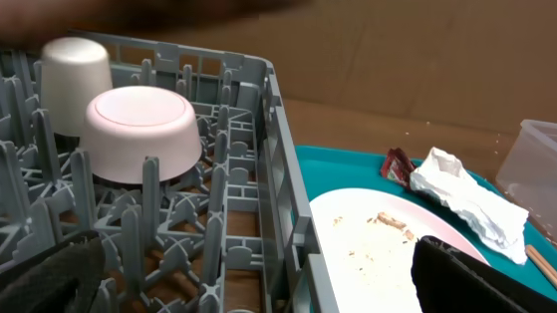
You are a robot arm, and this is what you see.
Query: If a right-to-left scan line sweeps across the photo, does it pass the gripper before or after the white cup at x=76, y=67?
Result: Before
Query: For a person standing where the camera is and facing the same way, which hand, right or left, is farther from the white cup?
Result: Right
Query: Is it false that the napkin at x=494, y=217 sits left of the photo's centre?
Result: Yes
